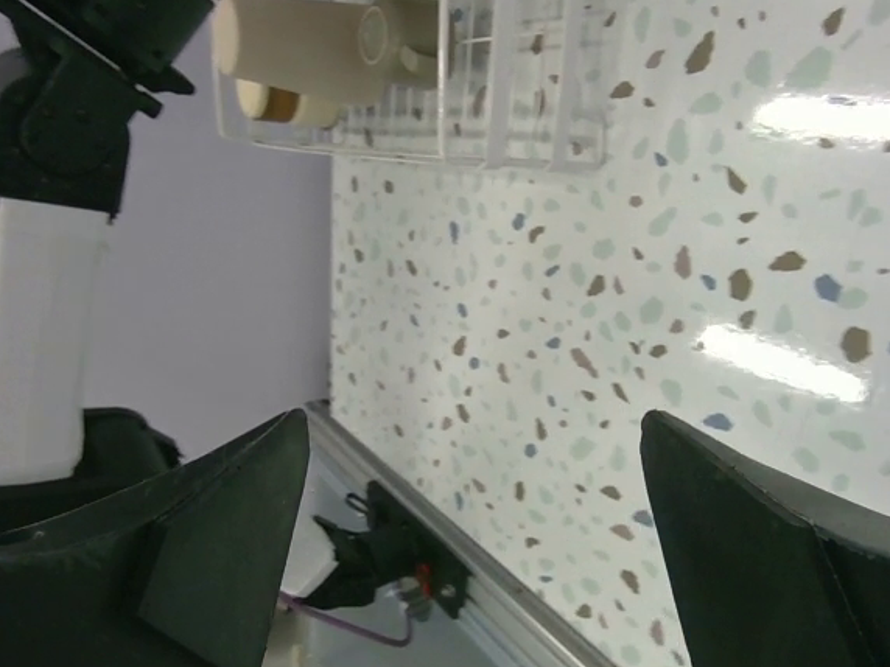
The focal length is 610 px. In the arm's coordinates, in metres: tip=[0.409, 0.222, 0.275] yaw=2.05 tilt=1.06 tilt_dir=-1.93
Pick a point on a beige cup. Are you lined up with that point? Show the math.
Beige cup: pixel (285, 42)
Where the gripper would land if it went straight down: (863, 331)
Gap right in the image ≈ -0.381 m
Gap up in the image ≈ 0.202 m
Image right, in the arm's axes = (cos(yaw), sin(yaw)) = (cos(2.05), sin(2.05)) = (-0.461, 0.887)
Image up, in the arm's axes = (-sin(yaw), cos(yaw)) = (-0.887, -0.461)
Move = gap right * image right + gap up * image up = -0.381 * (-0.461, 0.887) + 0.202 * (-0.887, -0.461) = (-0.004, -0.431) m
Goal = tip + move = (0.409, 0.222) + (-0.004, -0.431) = (0.405, -0.209) m
Distance to move = sqrt((-0.004)^2 + (-0.431)^2) = 0.431 m
Lined up (within 0.02 m)? 0.431 >= 0.02, so no
